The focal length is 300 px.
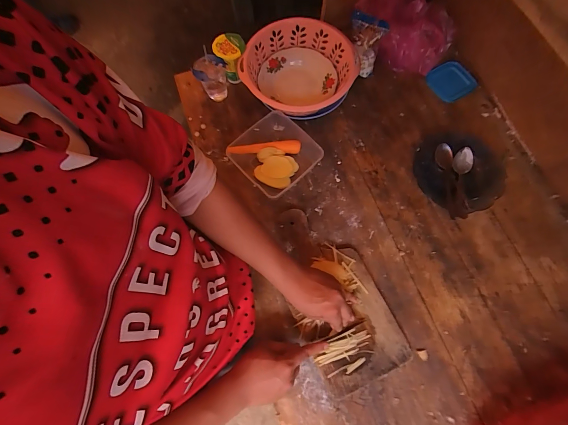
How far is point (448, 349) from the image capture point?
21.92 inches

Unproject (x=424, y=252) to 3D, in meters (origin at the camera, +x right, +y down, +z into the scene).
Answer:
(0.283, 0.079, 0.609)

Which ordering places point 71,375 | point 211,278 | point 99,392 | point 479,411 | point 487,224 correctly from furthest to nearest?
1. point 487,224
2. point 479,411
3. point 211,278
4. point 99,392
5. point 71,375

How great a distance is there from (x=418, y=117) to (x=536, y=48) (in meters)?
0.229

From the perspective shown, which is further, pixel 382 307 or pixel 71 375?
pixel 382 307

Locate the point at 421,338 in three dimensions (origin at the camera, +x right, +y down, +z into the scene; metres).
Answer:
(0.254, 0.232, 0.561)

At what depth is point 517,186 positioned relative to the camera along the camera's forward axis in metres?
0.648

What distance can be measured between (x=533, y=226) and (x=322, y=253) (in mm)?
445

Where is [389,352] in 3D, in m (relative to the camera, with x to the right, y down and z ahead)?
(0.189, 0.250, 0.542)

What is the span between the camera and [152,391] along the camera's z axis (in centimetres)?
27.2

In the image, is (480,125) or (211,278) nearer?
(211,278)

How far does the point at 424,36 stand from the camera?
661mm

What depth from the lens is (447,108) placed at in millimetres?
689

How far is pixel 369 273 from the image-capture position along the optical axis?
587 mm

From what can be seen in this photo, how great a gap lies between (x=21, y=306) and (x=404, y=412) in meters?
0.587

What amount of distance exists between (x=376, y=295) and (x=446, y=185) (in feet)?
0.907

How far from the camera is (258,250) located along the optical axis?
448 millimetres

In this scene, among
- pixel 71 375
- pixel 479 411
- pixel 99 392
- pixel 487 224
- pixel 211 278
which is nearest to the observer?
pixel 71 375

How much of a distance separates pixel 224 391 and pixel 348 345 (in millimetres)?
232

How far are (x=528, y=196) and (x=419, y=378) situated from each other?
44.5 cm

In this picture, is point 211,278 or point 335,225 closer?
point 211,278

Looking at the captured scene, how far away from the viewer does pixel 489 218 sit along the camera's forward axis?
24.62 inches

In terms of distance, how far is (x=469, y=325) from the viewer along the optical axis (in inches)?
22.43
